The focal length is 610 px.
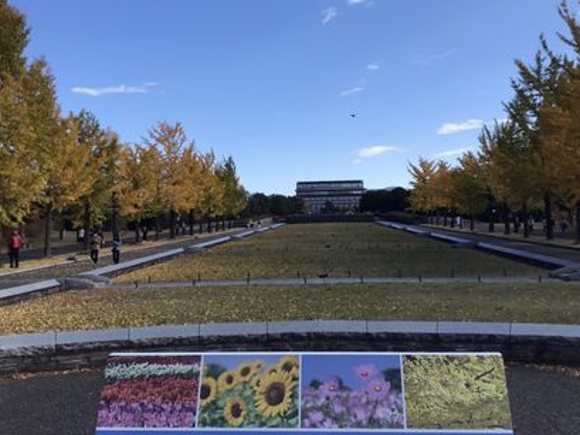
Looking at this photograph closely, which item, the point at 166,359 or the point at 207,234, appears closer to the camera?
the point at 166,359

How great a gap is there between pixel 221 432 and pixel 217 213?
59529 mm

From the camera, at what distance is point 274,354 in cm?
430

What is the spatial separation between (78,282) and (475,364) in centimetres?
1397

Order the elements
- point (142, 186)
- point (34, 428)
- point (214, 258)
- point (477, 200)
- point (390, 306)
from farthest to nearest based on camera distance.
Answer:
point (477, 200) > point (142, 186) > point (214, 258) > point (390, 306) > point (34, 428)

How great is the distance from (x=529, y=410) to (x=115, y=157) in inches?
1340

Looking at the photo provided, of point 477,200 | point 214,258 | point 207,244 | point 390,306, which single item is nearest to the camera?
point 390,306

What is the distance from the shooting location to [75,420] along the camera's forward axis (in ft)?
19.3

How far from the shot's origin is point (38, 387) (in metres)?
7.04

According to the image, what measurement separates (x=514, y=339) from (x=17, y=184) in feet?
66.4

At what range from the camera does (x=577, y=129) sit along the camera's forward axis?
2750 cm

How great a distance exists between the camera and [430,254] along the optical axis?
84.4ft

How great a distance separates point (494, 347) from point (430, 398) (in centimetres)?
392

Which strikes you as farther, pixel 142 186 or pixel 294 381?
pixel 142 186

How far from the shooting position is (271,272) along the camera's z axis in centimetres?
1894

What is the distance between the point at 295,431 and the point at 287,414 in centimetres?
12

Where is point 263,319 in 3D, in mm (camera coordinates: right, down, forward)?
(-452, 1700, 10191)

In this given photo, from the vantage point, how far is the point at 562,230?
5060 centimetres

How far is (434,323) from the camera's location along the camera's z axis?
8225 millimetres

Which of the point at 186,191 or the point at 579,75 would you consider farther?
the point at 186,191

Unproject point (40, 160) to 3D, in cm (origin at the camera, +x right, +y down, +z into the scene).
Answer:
(-1015, -231, 2442)

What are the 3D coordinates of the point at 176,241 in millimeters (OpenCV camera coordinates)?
(-7948, 1677, 42391)

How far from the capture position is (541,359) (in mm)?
7548
